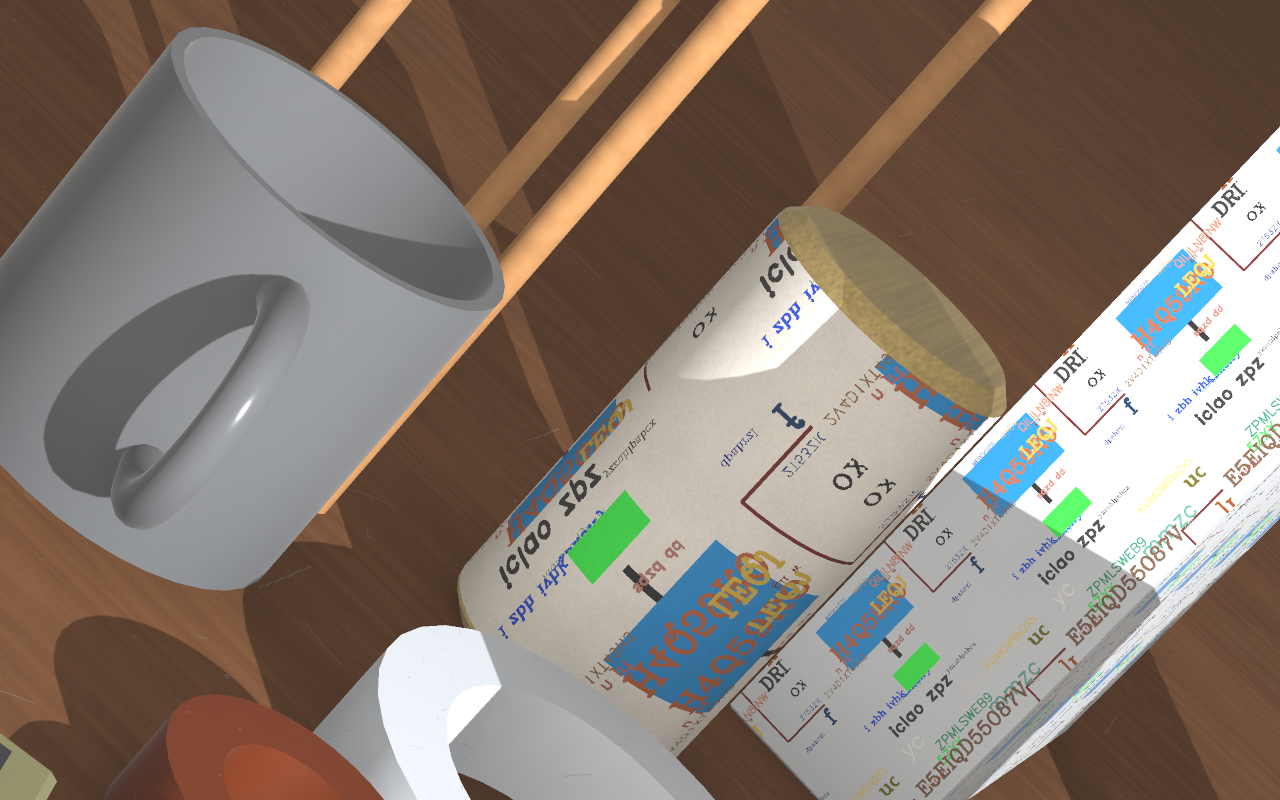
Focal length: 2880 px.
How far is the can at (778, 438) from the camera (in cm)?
65.1
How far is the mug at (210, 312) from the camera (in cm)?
57.0
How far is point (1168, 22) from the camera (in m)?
3.000
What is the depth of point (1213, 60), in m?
3.020
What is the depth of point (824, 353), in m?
0.608
